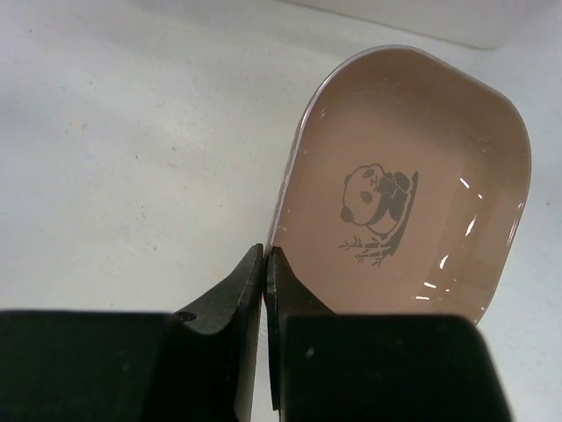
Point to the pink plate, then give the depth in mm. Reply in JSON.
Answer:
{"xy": [412, 175], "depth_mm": 181}

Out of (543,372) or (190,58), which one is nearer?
(543,372)

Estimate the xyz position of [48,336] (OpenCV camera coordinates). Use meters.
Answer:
(-0.022, 0.012, 0.033)

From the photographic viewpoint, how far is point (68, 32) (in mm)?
352

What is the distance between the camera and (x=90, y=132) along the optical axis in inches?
13.28

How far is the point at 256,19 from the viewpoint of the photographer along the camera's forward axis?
12.79 inches

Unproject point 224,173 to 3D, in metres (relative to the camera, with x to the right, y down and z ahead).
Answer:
(-0.052, -0.039, 0.314)

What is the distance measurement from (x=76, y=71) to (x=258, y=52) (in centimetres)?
18.9

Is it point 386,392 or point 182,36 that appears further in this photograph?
point 182,36

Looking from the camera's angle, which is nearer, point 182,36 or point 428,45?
point 428,45

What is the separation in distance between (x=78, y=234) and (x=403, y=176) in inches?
11.85

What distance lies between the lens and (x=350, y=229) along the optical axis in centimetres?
17.6

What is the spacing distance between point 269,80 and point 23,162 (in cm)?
26.1

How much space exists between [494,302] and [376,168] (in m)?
0.183

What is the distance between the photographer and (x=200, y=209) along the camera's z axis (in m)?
0.314

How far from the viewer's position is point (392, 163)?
176 mm

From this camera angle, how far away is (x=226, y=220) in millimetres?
309

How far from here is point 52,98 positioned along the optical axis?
0.347 meters
